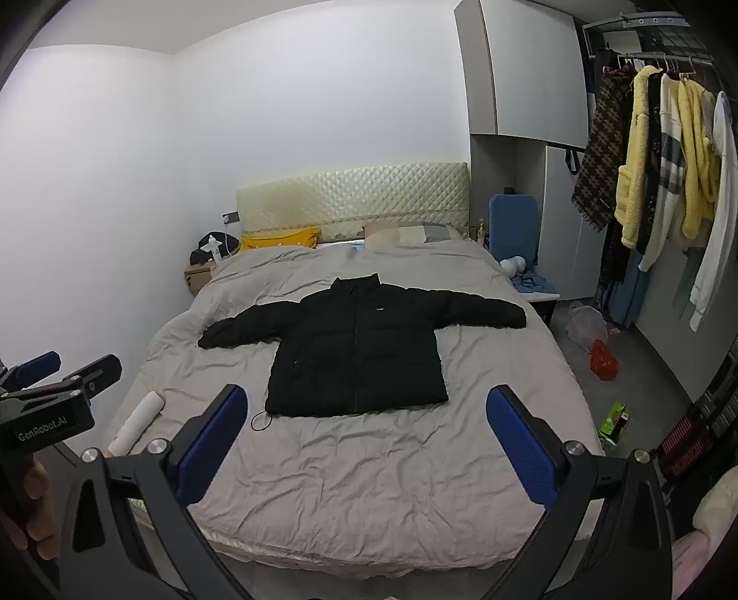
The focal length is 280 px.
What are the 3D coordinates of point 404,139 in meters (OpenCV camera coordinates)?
(0.285, -1.230, 1.831)

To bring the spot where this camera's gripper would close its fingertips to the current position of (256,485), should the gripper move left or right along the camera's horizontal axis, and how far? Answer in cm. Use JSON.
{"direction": "left", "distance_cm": 29.1}

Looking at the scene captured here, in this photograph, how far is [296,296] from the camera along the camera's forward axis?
1375 mm

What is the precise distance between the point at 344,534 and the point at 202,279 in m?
2.124

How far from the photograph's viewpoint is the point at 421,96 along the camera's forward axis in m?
1.644

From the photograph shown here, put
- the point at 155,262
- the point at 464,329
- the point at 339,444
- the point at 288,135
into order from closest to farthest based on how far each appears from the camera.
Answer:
the point at 339,444 < the point at 464,329 < the point at 155,262 < the point at 288,135

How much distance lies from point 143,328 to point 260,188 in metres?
1.377

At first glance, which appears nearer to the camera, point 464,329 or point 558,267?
point 464,329

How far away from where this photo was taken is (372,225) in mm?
2021

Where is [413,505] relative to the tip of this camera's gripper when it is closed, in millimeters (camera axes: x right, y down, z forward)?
(107, 432, 399)

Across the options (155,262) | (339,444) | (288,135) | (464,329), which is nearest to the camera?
(339,444)

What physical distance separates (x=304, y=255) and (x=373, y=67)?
1.529m

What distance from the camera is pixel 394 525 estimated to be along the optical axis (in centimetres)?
49.8

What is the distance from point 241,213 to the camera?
212.4 cm

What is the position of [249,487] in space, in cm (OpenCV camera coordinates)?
(-31.1, 48.6, 58.7)

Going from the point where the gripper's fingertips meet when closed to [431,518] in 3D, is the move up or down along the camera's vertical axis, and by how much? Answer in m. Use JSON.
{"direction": "down", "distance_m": 0.452}

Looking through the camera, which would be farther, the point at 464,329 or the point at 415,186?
the point at 415,186

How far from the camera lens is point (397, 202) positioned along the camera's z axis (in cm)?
200.1

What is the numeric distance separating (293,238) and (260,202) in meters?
0.447

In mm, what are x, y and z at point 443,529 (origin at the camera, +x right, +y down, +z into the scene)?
(175, 509, 469)

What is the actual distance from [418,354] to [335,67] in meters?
2.088

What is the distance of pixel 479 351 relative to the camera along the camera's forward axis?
0.893 metres

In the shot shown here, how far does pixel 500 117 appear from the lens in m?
1.297

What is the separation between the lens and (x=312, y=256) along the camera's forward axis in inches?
69.23

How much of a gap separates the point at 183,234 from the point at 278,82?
1.411 metres

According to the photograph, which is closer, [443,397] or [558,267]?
[443,397]

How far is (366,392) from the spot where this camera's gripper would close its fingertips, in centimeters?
67.6
